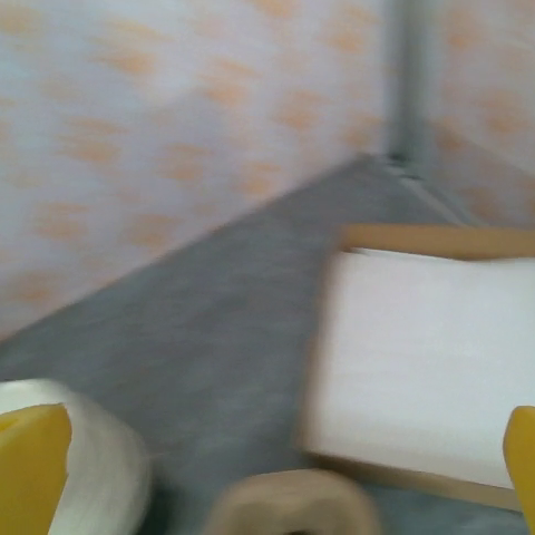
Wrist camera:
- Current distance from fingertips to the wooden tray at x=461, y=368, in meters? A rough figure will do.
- 0.29 m.
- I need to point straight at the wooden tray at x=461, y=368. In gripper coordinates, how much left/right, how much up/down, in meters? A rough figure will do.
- Right by 0.14 m, down by 0.15 m.
